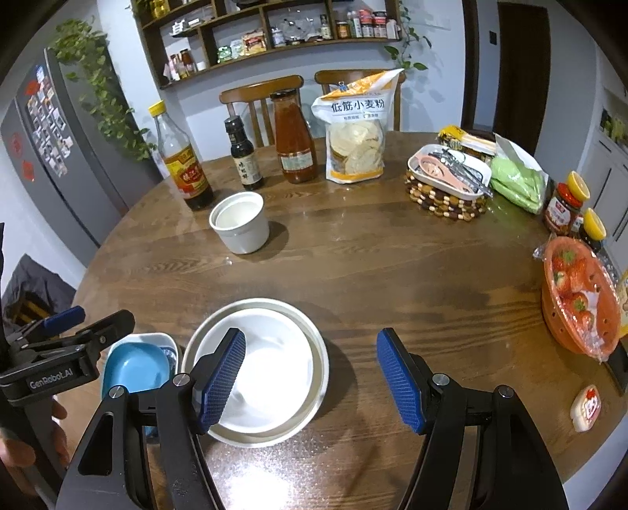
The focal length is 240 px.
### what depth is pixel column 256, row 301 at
23.0 cm

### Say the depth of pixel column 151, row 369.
23.7 cm

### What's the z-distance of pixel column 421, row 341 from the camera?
23.4 cm

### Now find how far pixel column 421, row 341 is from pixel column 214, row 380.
22.2 cm

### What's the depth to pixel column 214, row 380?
8.1 cm

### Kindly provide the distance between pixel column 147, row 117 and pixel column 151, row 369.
140.9 cm

